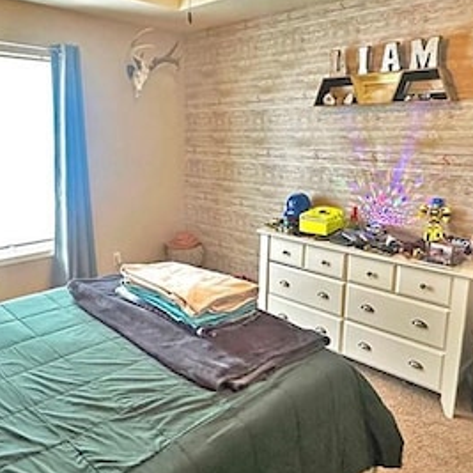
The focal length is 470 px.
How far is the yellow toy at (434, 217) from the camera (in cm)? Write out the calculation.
Endpoints: (434, 196), (438, 242)
Actual span ≈ 26.2 cm
Span in the image = √((438 − 434)² + (242 − 196)²) = 46 px
Depth = focal length × actual span / span in the image = 470 × 26.2 / 46 = 267.7 cm
